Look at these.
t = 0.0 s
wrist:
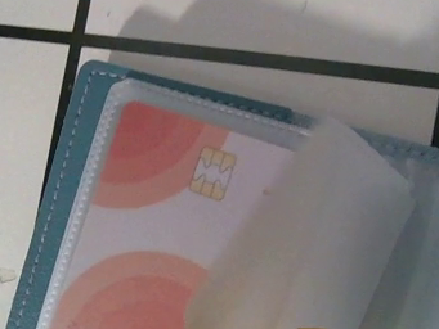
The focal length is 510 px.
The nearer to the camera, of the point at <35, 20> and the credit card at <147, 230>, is the credit card at <147, 230>.
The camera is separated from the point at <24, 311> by 5.6 in.
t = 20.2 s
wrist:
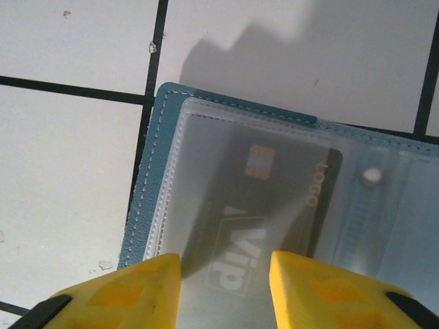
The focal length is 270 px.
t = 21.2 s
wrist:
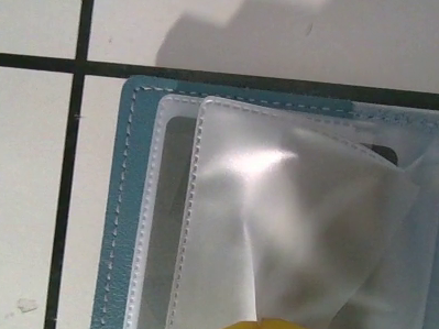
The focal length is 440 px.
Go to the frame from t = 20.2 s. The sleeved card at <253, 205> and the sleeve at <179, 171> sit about 1.2 in from each other.
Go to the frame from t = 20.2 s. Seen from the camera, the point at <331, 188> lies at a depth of 3.7 in.
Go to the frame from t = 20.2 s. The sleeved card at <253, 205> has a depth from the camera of 3.9 in.
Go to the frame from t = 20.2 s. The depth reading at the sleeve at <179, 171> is 4.0 in.
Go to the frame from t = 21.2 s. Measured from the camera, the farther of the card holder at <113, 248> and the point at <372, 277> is the card holder at <113, 248>.
